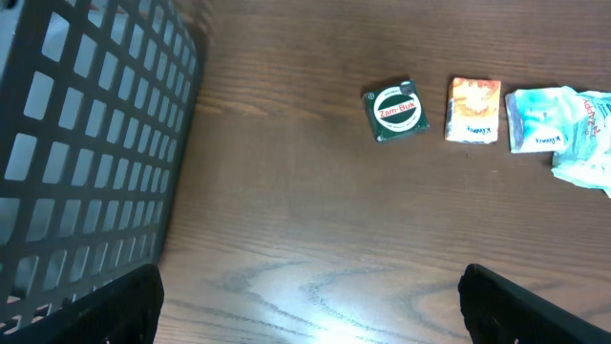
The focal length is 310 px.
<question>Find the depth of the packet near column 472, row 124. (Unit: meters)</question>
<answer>~0.362 m</answer>
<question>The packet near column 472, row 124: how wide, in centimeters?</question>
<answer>~5.6 cm</answer>
